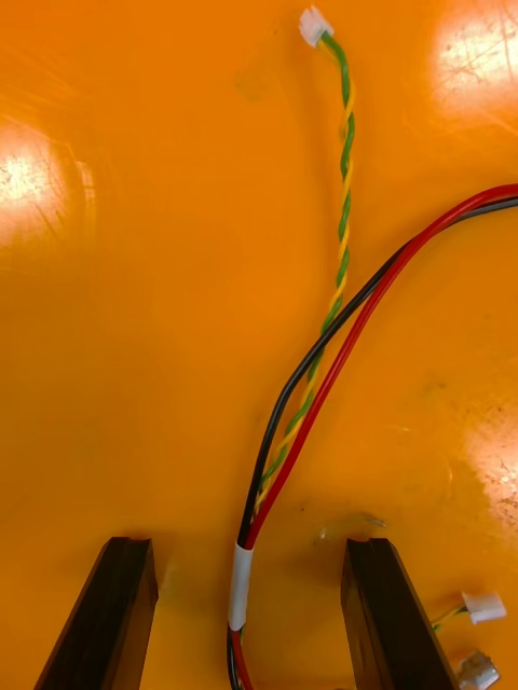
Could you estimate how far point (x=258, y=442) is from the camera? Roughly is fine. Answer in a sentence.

I'd say 0.10 m.

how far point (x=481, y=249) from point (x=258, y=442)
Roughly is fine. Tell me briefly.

About 0.06 m.

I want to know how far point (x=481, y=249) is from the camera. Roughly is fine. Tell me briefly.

0.08 m or so.

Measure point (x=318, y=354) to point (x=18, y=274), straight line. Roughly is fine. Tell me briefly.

Somewhere around 0.06 m.

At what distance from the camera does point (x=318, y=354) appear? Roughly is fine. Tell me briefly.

Around 0.09 m.

